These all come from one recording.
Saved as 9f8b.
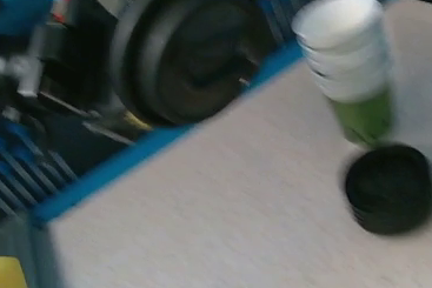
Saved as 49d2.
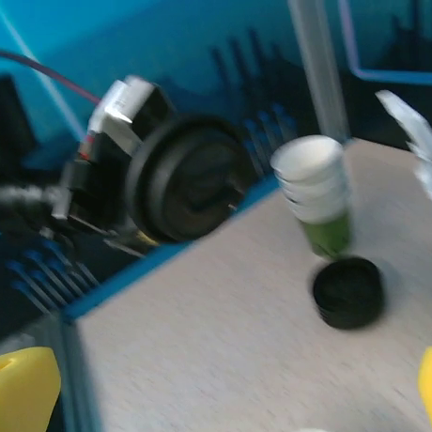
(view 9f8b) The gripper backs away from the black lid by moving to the left.
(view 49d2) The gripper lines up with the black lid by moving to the right.
